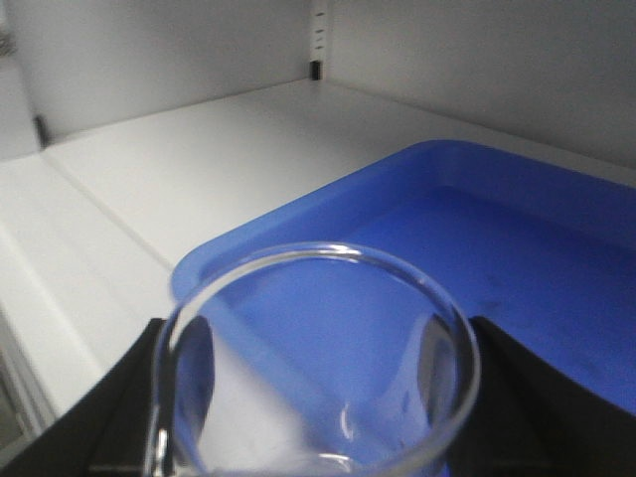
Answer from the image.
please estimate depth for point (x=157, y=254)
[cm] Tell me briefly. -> The estimated depth of point (x=157, y=254) from the camera is 31.7 cm.
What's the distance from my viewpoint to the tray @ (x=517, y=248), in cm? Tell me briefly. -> The depth of the tray @ (x=517, y=248) is 31.7 cm.
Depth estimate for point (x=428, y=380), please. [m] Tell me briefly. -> Measured from the camera, point (x=428, y=380) is 0.107 m away.
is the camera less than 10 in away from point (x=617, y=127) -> no
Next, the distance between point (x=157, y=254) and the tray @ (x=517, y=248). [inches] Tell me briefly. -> The Euclidean distance from point (x=157, y=254) to the tray @ (x=517, y=248) measures 9.1 in.
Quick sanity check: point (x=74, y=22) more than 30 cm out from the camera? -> yes
